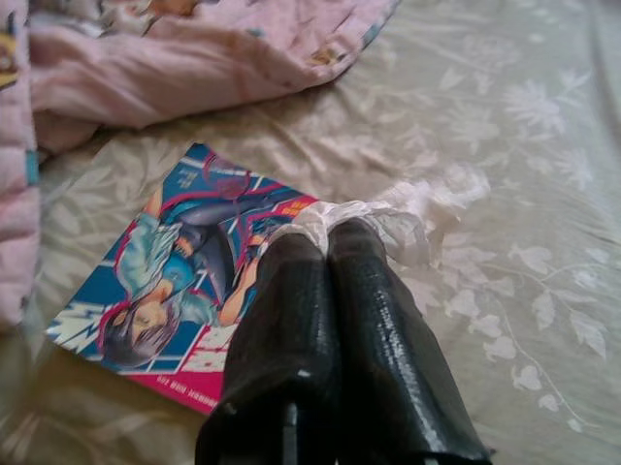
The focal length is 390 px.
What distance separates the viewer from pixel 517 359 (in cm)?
33.7

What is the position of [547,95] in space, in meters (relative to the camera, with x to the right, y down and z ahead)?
(0.342, -0.190, 0.554)

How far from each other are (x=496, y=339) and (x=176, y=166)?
33.7 cm

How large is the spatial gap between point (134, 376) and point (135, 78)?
0.28m

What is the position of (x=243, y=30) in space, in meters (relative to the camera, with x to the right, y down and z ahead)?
(-0.069, -0.209, 0.412)

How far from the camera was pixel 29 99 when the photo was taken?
360 millimetres

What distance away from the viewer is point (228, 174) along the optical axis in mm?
393

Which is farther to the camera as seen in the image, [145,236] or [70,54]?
[70,54]

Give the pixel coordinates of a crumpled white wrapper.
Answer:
(408, 208)

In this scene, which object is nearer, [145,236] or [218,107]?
[145,236]

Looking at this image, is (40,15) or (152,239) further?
(40,15)

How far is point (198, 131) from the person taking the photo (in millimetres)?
431

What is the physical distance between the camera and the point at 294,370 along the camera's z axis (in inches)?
2.63

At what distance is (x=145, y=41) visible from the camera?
419 mm

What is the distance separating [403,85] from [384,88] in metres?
0.03

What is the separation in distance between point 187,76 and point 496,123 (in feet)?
1.27

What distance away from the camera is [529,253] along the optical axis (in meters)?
0.40

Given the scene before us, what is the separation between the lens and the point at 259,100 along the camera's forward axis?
459 millimetres
